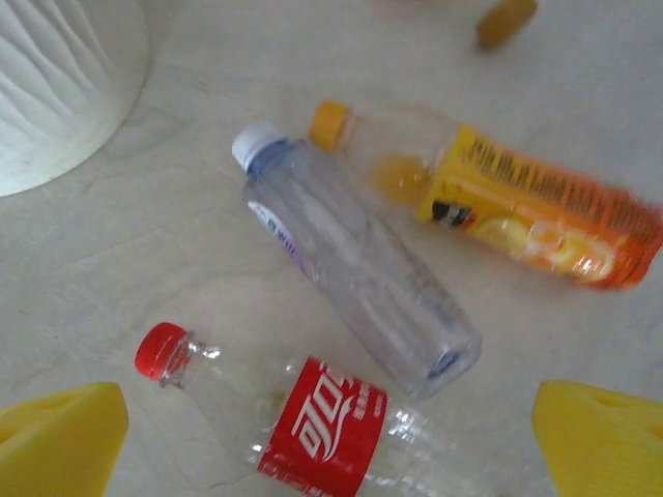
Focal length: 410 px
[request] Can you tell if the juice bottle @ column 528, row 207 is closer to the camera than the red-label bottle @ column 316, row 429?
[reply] no
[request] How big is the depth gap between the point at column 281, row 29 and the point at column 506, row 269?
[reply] About 4 centimeters.
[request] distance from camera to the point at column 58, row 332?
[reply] Its depth is about 25 centimeters.
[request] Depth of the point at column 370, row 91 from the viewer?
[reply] The point at column 370, row 91 sits about 30 centimeters away.
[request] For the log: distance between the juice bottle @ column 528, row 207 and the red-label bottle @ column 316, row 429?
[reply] I'd say 16 centimeters.
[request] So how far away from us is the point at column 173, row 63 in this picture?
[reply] It's roughly 30 centimeters from the lens.
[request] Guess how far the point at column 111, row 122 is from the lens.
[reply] It's about 28 centimeters away.
